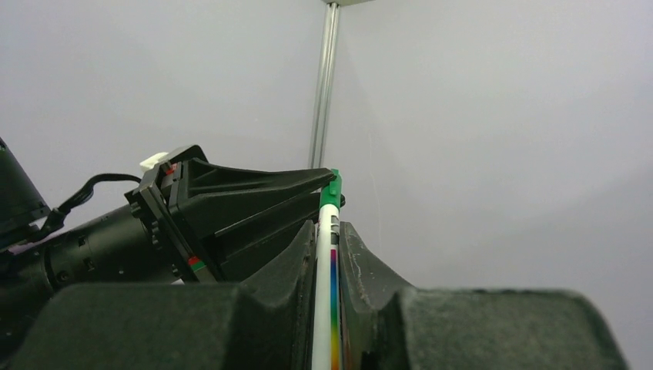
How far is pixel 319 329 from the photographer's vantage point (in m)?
0.09

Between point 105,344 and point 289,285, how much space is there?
0.162ft

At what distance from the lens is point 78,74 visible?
1.736ft

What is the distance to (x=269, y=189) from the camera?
0.580 feet

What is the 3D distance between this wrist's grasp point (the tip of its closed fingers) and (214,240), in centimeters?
6.9

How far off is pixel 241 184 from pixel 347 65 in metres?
0.83

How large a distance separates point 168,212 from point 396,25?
33.99 inches

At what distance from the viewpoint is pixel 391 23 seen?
87.4 cm

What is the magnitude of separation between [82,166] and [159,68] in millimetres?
231

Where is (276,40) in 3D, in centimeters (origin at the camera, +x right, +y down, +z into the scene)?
(-13.6, -37.7, 84.3)

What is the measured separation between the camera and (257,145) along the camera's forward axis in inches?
32.29

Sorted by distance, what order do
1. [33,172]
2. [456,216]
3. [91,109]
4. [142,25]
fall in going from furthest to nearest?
[456,216]
[142,25]
[91,109]
[33,172]

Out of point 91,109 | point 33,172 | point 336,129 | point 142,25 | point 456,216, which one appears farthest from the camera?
point 336,129

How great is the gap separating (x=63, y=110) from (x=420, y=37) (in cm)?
75.4

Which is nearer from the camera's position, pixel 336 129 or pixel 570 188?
pixel 570 188

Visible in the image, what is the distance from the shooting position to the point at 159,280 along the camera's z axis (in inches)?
7.51

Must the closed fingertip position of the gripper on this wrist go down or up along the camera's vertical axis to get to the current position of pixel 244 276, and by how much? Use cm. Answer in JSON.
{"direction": "down", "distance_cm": 3.0}

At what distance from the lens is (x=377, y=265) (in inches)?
3.73

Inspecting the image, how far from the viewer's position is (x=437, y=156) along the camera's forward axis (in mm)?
772

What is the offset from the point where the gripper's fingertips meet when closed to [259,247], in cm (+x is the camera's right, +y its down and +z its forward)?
(-3.8, 1.4, 3.5)

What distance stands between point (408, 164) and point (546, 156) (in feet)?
0.94

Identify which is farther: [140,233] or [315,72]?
[315,72]

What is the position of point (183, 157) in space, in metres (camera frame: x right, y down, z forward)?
(-0.118, -0.025, 0.268)

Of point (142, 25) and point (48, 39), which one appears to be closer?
point (48, 39)

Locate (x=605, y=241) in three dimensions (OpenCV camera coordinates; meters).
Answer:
(0.488, 0.093, 0.582)

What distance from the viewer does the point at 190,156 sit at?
0.895 feet

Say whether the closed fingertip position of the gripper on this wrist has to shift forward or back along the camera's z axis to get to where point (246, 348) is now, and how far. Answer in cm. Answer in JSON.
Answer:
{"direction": "back", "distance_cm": 10.8}
